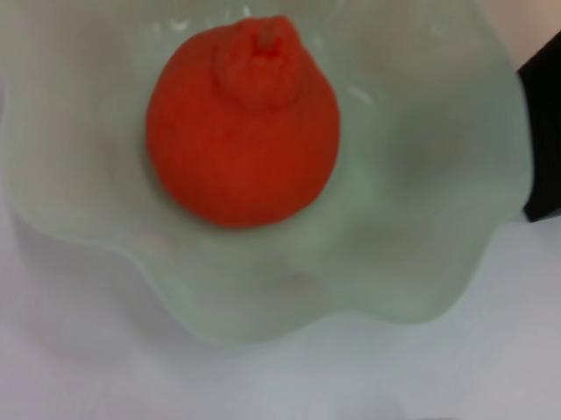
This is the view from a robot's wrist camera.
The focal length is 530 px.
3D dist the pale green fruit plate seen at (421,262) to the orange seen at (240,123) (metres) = 0.089
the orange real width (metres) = 0.079
